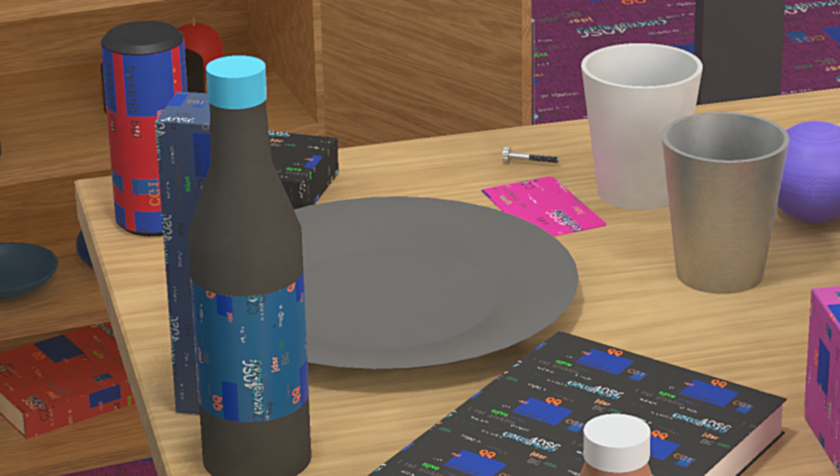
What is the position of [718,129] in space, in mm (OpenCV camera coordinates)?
(187, -68, 1512)

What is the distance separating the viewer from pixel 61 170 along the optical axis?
2.465m

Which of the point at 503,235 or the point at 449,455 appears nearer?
the point at 449,455

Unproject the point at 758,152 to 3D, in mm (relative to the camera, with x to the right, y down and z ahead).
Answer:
(212, -54, 1507)

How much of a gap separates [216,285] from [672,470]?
0.845 ft

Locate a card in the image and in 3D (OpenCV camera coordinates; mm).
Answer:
[545,205], at (84, -22, 1612)

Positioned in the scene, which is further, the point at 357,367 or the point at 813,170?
the point at 813,170

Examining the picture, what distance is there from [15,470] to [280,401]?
53.87 inches

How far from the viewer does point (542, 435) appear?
4.262ft

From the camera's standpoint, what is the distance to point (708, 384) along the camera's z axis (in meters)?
1.346

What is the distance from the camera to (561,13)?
385.7 cm

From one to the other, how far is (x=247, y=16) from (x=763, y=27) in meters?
0.749

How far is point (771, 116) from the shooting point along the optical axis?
5.722 feet

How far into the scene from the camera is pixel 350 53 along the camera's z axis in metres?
2.478

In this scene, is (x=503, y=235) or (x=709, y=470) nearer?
(x=709, y=470)

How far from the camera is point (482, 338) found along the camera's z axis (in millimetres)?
1422

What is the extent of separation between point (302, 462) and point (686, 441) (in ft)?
0.683

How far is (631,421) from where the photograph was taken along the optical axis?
1.101 meters

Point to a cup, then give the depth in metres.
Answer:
(636,117), 1.567 metres
